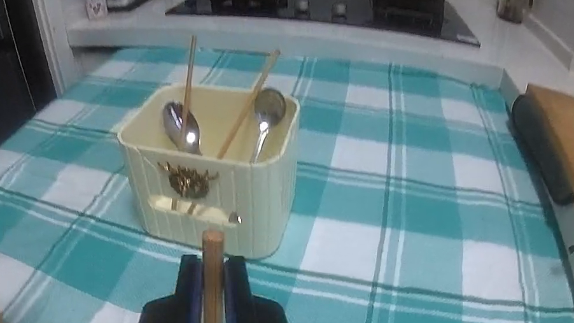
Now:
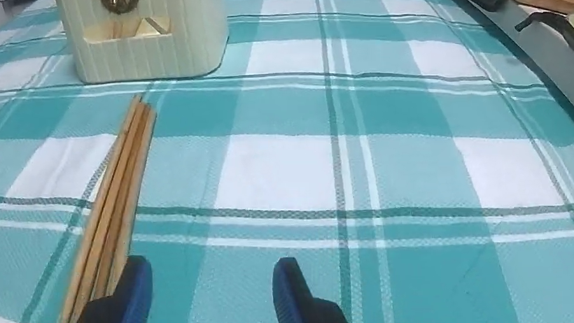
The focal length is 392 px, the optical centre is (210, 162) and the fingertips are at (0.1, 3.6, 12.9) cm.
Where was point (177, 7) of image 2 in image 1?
[245, 208]
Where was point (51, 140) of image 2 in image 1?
[109, 306]
